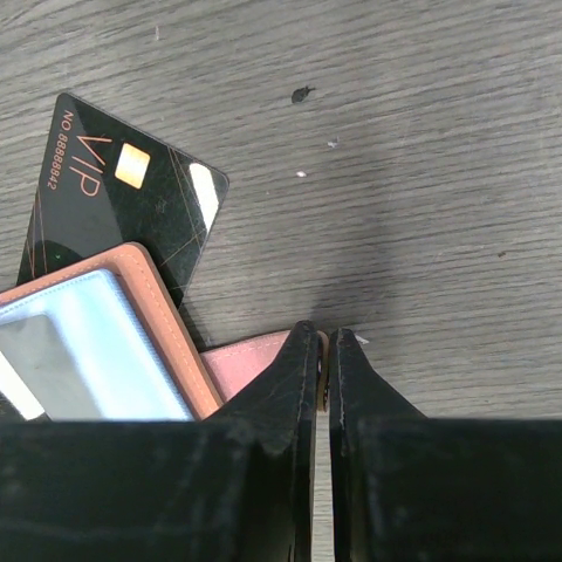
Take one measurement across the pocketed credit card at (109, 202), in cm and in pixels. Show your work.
Real size ≈ 5.6 cm
Edges: (38, 187), (211, 225)
Apparent size = √((211 − 38)² + (225 − 187)²) = 177 px
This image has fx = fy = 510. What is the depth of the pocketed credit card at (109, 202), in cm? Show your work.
Depth = focal length × real size ÷ apparent size = 510 × 5.6 ÷ 177 = 16.1 cm
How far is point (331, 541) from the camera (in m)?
0.07
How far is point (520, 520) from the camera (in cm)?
3.1
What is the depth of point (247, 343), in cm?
16.1
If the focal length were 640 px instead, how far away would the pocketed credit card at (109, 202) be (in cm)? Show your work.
Depth = focal length × real size ÷ apparent size = 640 × 5.6 ÷ 177 = 20.2 cm
